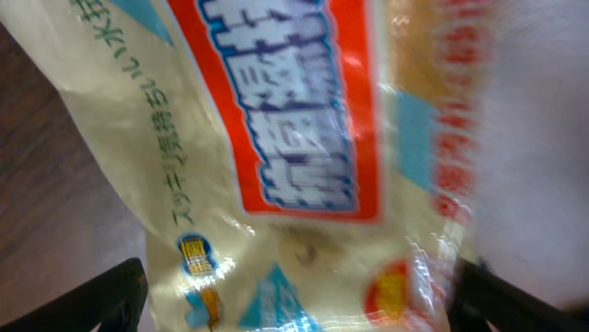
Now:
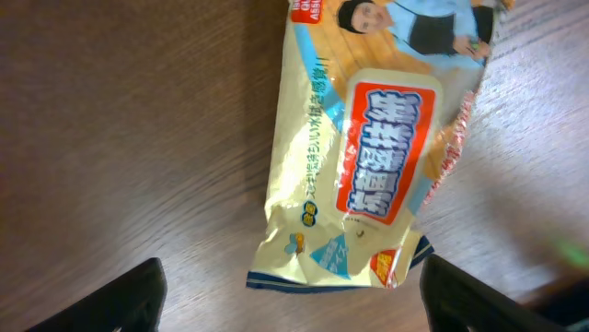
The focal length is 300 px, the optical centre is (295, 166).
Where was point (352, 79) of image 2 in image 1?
out of view
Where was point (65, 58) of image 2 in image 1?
out of view
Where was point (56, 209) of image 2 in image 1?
out of view
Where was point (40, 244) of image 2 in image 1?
out of view
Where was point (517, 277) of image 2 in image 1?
out of view
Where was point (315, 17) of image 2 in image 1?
out of view
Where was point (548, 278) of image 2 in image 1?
out of view
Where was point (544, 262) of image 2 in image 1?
out of view
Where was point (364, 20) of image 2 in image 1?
out of view
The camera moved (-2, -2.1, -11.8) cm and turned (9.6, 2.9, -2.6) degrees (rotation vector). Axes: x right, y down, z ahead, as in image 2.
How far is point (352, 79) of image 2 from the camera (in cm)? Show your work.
In image 1: out of view, so can't triangulate
Depth by eye ≈ 16.0 cm
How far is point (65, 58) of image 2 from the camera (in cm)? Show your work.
In image 1: out of view, so can't triangulate
Depth by eye ≈ 16.9 cm
